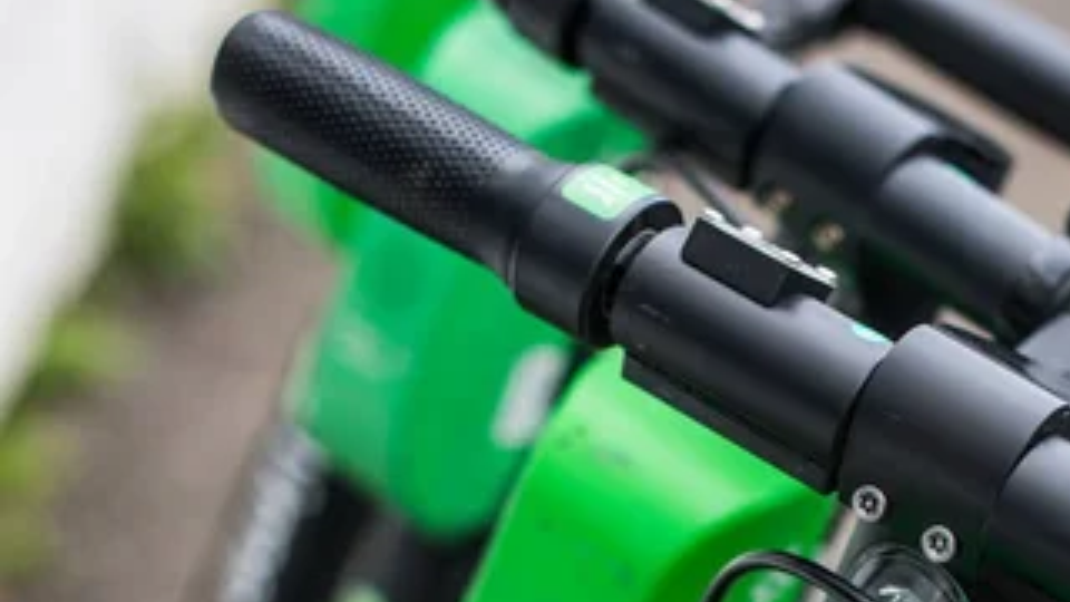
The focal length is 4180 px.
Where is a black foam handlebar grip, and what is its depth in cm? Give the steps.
Position in the image: (382, 138)
Edge pixels: (222, 48), (526, 219)
Span in the image = √((526 − 222)² + (219 − 48)²) = 349 px
Physical span ≈ 10.8 cm
Depth = focal length × physical span / span in the image = 4180 × 10.8 / 349 = 129.4 cm
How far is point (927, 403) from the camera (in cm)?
122.9
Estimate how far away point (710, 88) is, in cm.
142.4
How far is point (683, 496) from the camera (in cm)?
133.9
